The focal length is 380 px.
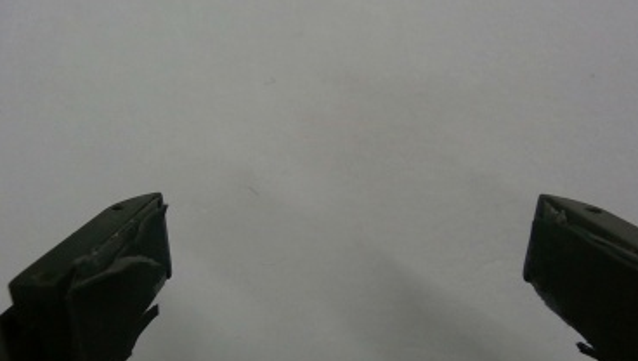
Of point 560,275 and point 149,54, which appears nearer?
point 560,275

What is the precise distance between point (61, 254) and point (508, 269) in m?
0.139

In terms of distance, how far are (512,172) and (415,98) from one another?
0.054 metres

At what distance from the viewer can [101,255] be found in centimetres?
6.5

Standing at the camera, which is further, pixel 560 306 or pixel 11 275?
pixel 11 275

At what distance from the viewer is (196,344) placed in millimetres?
137

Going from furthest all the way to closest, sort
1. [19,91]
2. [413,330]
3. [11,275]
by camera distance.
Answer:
[19,91]
[11,275]
[413,330]

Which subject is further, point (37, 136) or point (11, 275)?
point (37, 136)

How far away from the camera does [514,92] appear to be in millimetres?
175

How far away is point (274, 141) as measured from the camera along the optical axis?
17.6 centimetres

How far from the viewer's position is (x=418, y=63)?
0.619ft

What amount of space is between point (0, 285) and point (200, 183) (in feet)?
0.309

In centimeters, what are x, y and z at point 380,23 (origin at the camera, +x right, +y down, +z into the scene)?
(3.3, -8.4, 20.3)

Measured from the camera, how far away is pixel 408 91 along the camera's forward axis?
0.182 meters

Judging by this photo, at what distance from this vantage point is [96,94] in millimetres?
201

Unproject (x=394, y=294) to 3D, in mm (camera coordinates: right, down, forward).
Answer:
(28, 42, 139)

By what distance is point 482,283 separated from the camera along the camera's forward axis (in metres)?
0.138

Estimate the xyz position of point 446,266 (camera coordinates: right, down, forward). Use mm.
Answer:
(48, 32, 142)

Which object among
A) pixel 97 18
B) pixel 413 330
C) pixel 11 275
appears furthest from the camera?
pixel 97 18

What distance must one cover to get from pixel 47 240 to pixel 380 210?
14.7cm

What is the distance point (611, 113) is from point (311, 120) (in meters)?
0.131

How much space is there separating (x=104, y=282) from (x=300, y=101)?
136 mm

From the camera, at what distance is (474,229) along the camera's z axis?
14.8cm
